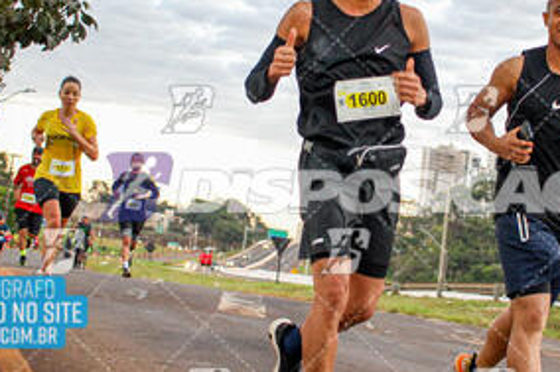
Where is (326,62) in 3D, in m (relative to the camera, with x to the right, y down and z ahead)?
(0.21, -0.56, 3.92)

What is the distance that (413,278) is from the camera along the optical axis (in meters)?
46.0

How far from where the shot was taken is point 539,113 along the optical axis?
425 cm

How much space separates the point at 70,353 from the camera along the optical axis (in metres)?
7.17

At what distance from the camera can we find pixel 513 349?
4.27 meters

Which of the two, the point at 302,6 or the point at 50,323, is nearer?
the point at 302,6

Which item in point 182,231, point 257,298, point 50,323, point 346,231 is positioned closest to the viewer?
point 346,231

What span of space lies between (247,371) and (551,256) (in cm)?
328

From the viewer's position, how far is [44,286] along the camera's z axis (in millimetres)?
9050

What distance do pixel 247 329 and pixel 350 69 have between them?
6.05 metres

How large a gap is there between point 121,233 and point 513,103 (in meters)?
9.78

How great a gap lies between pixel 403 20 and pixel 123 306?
7.45 m

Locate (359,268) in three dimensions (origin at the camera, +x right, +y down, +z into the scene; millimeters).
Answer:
(367, 376, 4024)

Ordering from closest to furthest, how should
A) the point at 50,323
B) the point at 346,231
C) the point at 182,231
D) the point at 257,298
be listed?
1. the point at 346,231
2. the point at 50,323
3. the point at 257,298
4. the point at 182,231

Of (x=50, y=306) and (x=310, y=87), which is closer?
(x=310, y=87)

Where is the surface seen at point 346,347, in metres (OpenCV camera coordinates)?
(0.68, 1.64, 9.01)

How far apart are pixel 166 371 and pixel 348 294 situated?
2876 millimetres

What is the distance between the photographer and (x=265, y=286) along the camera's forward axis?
65.6 feet

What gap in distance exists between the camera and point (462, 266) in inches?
757

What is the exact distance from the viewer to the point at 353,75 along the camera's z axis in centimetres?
391

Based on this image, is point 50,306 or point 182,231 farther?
point 182,231

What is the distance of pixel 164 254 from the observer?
7982cm

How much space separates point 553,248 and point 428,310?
46.9ft
